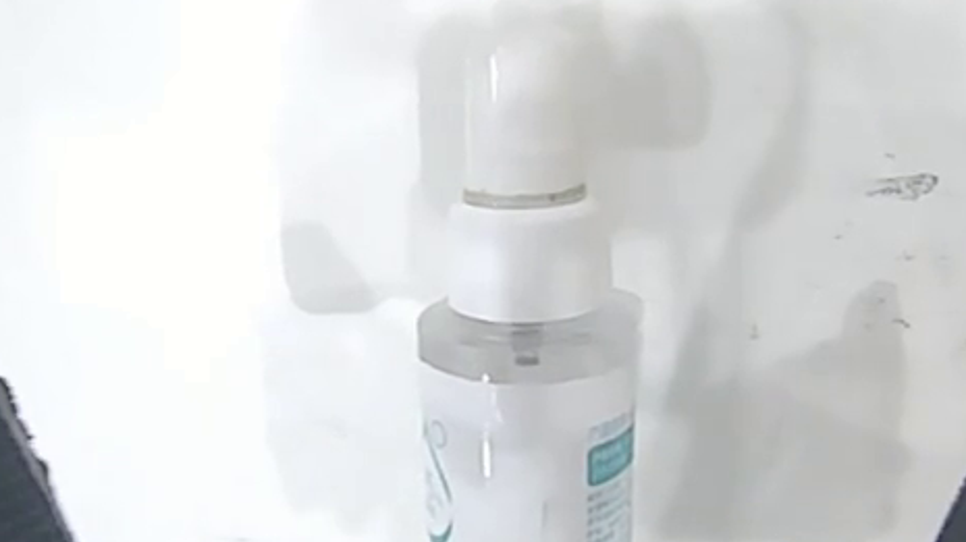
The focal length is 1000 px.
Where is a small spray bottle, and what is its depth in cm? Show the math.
Pixel: (534, 339)
Edges: (424, 413), (632, 413)
Size in the image = 632 - 424 = 208 px
True size ≈ 3.6 cm
Distance = focal length * true size / size in the image = 1000 * 3.6 / 208 = 17.3 cm
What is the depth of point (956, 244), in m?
0.19
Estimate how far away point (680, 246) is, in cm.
19.2
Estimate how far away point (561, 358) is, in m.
0.17
